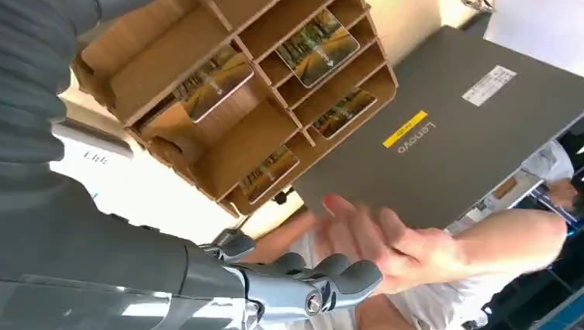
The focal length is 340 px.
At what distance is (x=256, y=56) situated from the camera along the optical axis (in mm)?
242

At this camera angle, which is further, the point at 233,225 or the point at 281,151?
the point at 233,225

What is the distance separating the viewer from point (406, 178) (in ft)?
1.383

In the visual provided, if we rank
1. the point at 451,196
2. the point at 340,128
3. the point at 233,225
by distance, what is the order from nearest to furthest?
1. the point at 340,128
2. the point at 451,196
3. the point at 233,225

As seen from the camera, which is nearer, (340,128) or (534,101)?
(340,128)

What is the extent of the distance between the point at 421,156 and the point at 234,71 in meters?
0.290

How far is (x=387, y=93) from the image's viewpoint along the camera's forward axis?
0.992ft

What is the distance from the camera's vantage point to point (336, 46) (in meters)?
0.253

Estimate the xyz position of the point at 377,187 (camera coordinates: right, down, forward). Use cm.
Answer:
(11.1, 2.9, 43.6)

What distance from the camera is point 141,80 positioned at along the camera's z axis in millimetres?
239

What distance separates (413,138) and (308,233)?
0.318 meters

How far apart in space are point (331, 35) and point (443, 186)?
24.0 cm

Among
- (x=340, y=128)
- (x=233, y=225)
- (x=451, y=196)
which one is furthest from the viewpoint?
(x=233, y=225)

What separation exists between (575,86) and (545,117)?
4.8cm

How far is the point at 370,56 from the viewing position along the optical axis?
0.291 meters

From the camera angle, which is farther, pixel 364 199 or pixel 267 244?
pixel 267 244

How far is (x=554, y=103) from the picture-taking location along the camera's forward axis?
1.240ft

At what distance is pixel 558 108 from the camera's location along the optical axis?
37.3cm

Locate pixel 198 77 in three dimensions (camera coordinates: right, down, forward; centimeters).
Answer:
(-6.4, -6.0, 23.1)

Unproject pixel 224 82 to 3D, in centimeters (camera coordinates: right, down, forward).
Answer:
(-4.4, -5.4, 22.2)

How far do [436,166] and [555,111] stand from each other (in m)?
0.139

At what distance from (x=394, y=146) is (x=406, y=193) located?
6.9 centimetres

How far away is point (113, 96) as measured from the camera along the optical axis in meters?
0.244
